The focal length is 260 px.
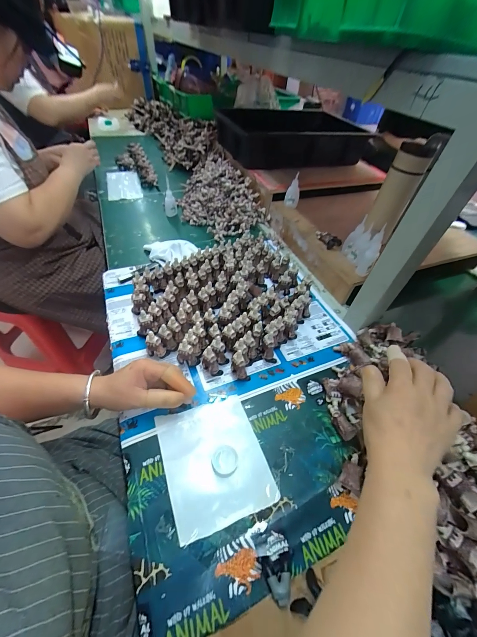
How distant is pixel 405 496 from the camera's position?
0.200m

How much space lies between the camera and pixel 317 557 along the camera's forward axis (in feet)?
0.905

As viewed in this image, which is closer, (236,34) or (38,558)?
(38,558)

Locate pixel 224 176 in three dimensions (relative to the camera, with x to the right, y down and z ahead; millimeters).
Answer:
(-42, -423, 768)

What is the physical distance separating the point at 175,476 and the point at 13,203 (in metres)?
0.675

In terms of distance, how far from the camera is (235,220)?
0.685 metres

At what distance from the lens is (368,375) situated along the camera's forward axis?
30.7 cm

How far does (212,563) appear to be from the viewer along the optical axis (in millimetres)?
266

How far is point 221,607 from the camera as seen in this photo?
0.812 feet

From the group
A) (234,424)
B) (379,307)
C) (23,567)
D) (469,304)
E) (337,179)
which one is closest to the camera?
(23,567)

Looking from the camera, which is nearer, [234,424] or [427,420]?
[427,420]

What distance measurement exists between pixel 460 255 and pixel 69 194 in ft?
3.168

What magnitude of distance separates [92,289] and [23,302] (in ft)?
0.571

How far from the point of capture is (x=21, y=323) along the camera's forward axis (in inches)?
34.76

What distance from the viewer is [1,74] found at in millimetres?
588

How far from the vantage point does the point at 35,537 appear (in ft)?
0.634

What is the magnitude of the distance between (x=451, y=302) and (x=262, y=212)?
1.889ft

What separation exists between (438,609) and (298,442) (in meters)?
0.184

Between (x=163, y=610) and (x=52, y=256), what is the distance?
2.650 ft

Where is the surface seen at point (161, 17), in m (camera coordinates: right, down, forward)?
(-0.382, -1.506, 1.290)

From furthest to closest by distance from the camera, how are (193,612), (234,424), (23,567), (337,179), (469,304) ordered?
1. (337,179)
2. (469,304)
3. (234,424)
4. (193,612)
5. (23,567)

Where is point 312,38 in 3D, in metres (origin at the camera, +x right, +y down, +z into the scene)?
(0.120, -0.456, 0.417)

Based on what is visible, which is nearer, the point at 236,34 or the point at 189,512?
the point at 189,512
